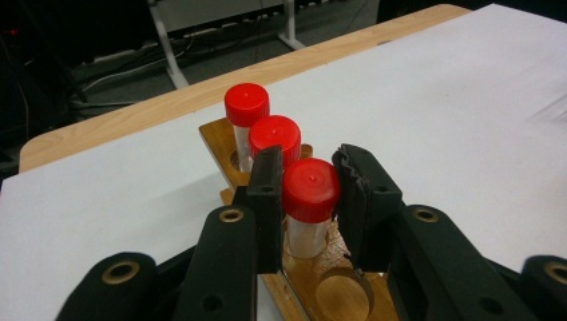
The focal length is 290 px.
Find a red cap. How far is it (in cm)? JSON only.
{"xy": [312, 187], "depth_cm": 8.8}
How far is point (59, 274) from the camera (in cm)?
21.7
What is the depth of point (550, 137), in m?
0.29
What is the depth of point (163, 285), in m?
0.06
